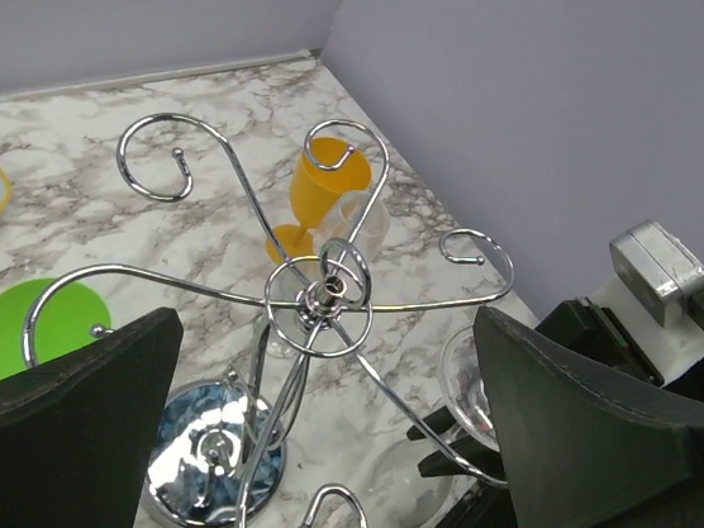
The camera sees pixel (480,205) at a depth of 84 cm.
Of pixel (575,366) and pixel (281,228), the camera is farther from pixel (281,228).
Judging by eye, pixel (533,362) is 10 cm from the camera.
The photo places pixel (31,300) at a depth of 35 cm.
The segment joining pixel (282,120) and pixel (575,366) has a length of 76 cm.
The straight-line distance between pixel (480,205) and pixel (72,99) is 63 cm.
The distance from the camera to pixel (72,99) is 65 cm.
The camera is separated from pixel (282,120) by 80 cm.
